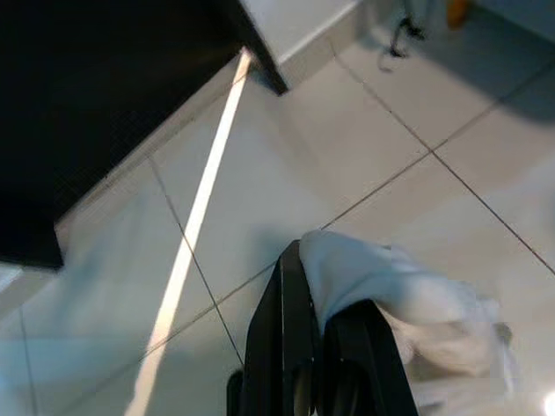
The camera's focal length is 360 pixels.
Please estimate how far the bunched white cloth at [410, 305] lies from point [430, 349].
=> about 0.028 meters
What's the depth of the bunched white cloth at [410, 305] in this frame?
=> about 0.076 meters
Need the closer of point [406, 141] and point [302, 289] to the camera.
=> point [302, 289]
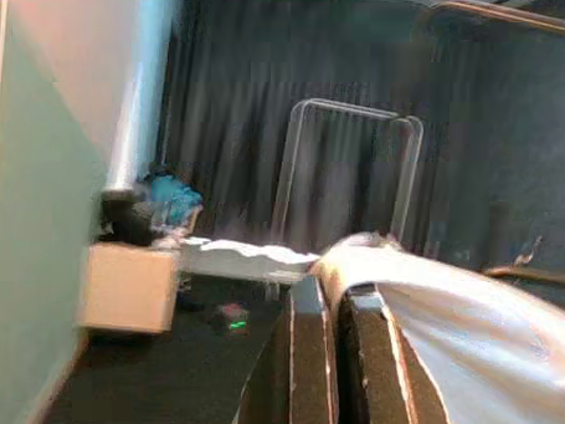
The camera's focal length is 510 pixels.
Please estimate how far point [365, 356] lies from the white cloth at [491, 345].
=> about 0.056 meters
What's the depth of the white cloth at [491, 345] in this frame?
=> about 0.119 meters
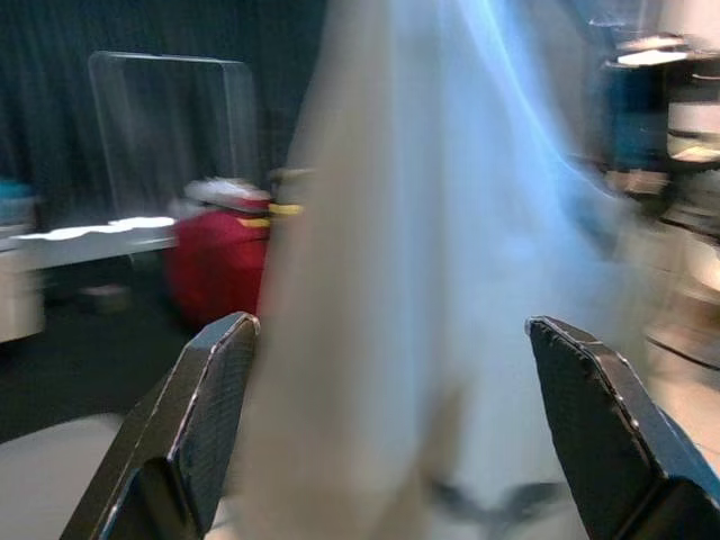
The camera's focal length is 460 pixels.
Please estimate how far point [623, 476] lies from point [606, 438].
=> about 0.006 meters
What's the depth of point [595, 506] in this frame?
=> about 0.078 meters
